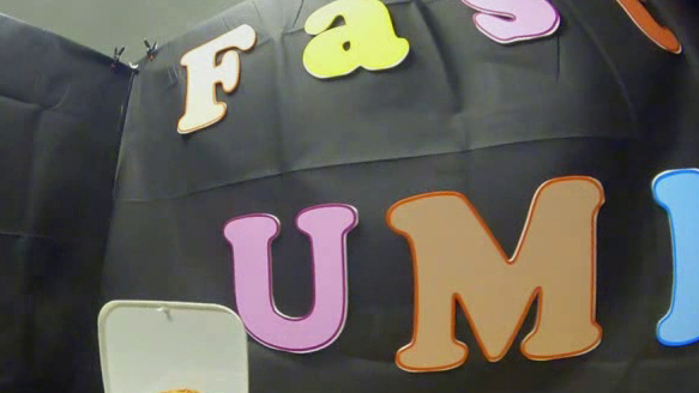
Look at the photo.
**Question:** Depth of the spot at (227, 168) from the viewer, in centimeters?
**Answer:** Looks like 81.6 centimeters.

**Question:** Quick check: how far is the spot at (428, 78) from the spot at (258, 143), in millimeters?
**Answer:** 374 millimeters

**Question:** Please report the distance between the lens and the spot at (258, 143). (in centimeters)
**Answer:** I'd estimate 79.7 centimeters.

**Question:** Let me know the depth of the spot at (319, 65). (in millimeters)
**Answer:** 788 millimeters, roughly.

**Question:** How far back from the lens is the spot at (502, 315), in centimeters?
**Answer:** Maybe 51.4 centimeters.

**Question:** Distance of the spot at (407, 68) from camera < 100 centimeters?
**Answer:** yes

